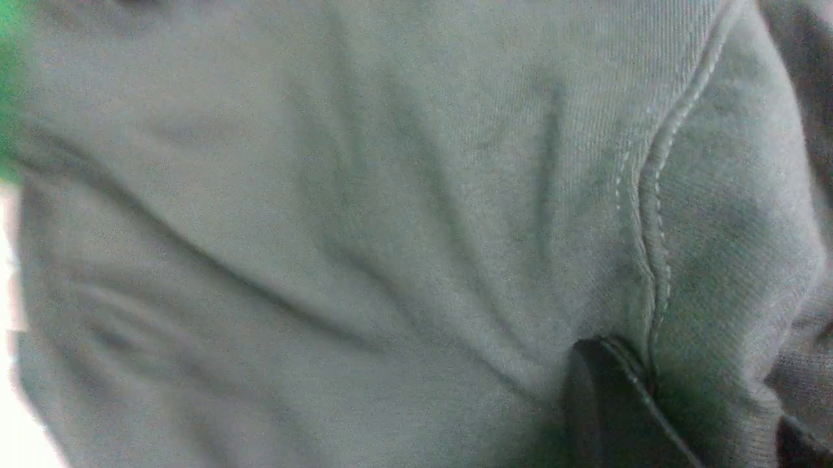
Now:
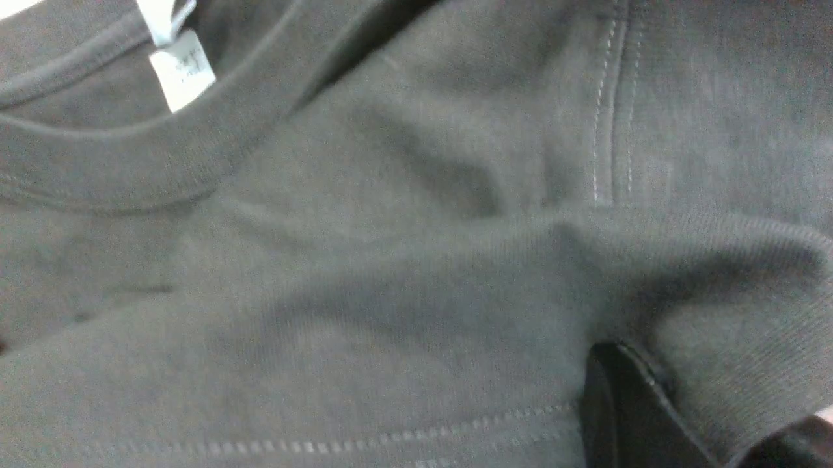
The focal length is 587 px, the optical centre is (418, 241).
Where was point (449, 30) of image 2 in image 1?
out of view
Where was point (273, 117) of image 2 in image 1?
out of view
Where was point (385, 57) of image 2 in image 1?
out of view
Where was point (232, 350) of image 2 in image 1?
out of view
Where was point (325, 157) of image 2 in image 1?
out of view
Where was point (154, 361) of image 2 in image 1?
out of view
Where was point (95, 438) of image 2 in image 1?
out of view
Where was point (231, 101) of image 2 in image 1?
out of view
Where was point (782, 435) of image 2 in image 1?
on the gripper
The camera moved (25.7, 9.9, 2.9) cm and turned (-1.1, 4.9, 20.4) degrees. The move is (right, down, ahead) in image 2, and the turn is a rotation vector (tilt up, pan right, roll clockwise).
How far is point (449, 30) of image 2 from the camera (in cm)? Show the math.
Same point in image 1: out of view, so can't triangulate
Depth ≈ 15.7 cm
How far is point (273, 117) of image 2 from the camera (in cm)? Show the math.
Same point in image 1: out of view, so can't triangulate
Depth ≈ 17.9 cm
